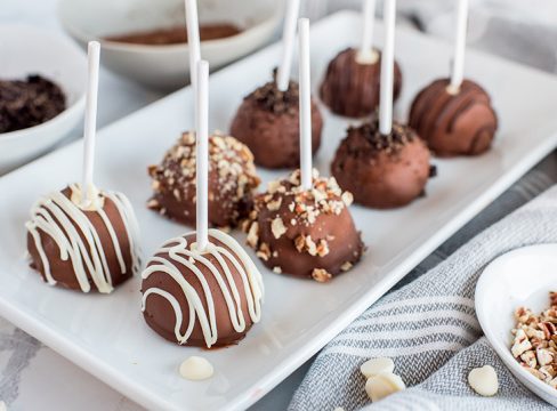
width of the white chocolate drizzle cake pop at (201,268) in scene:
4 cm.
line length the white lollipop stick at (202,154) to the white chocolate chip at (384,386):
10 cm.
